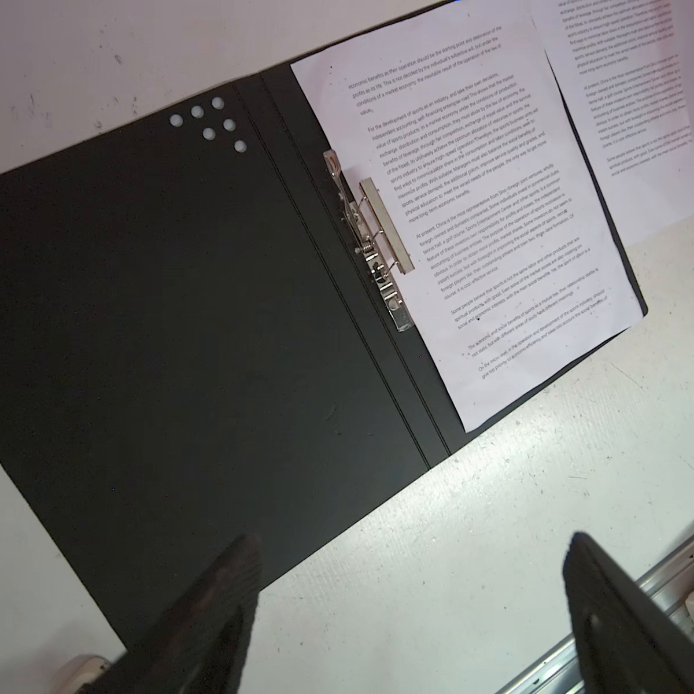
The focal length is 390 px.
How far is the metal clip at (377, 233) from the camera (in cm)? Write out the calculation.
Physical size ≈ 3.4 cm
Opposite edges: (355, 245), (394, 226)
Size in the image = √((394 - 355)² + (245 - 226)²) = 43 px
Depth = focal length · physical size / size in the image = 390 · 3.4 / 43 = 30.8 cm
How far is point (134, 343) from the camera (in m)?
0.260
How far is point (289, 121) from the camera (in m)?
0.286
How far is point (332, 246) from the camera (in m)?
0.295
